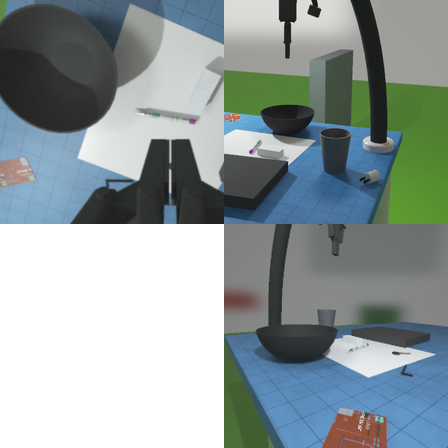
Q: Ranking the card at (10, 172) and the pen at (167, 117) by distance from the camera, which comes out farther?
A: The card.
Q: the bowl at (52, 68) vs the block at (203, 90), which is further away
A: The bowl.
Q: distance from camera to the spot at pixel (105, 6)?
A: Approximately 35.1 cm.
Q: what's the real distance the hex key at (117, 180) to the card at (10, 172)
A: Approximately 20.4 cm.
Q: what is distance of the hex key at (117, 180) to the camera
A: Approximately 46.3 cm.
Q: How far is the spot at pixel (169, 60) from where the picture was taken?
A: Approximately 35.4 cm.
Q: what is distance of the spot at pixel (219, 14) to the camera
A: Approximately 31.0 cm.
